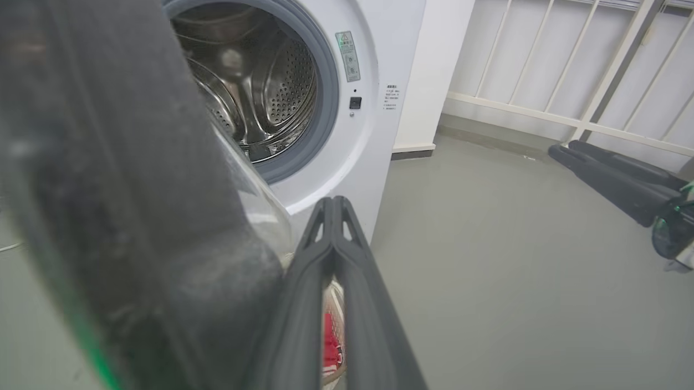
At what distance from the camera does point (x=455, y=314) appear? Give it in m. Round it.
About 0.70 meters
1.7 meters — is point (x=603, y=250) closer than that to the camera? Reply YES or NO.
YES
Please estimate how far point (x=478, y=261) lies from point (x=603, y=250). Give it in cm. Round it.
About 54 centimeters
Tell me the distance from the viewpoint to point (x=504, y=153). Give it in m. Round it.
About 1.57 meters
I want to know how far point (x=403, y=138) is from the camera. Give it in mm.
About 1306 millimeters
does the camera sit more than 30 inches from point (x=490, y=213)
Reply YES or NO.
YES
